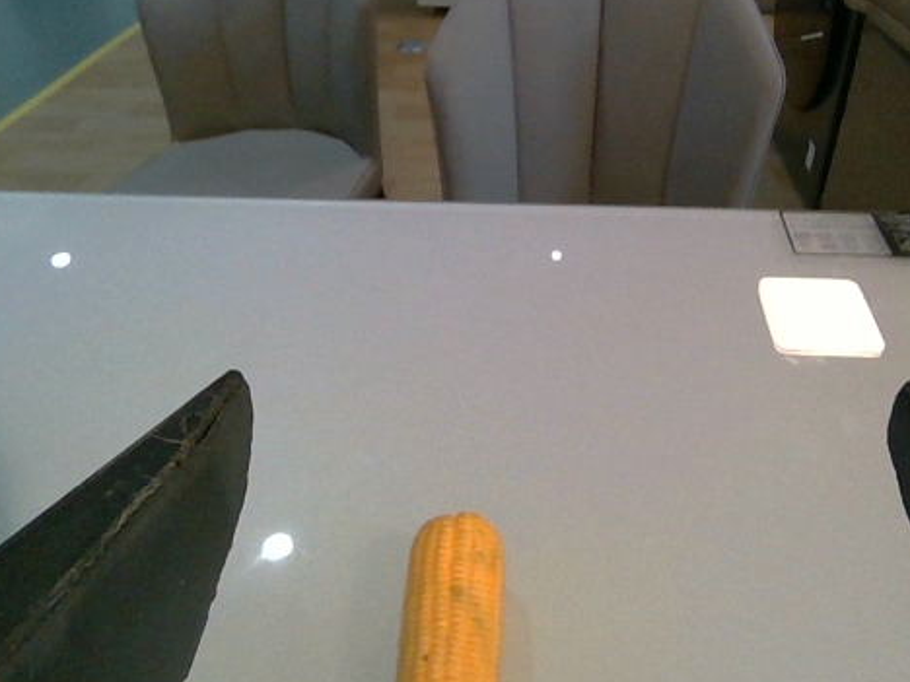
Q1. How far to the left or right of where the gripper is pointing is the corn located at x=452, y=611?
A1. Left by 34 millimeters

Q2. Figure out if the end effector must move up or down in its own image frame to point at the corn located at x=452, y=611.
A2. Down

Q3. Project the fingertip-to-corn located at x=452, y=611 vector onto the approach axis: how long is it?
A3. 153 millimeters

